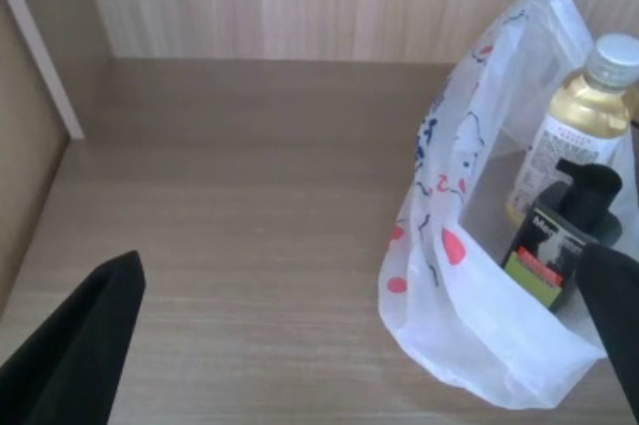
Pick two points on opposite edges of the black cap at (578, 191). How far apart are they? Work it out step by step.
True size ≈ 4.0 cm
Edge pixels: (563, 217), (596, 163)
Size in pixels = √((596 − 563)² + (217 − 163)²) = 63 px
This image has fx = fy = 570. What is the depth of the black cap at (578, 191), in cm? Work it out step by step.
Depth = focal length × true size / size in pixels = 570 × 4.0 / 63 = 36.2 cm
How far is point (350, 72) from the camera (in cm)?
64.6
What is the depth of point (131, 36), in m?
0.634
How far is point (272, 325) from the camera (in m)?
0.464
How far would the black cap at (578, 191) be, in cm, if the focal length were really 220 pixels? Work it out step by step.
Depth = focal length × true size / size in pixels = 220 × 4.0 / 63 = 14.0 cm
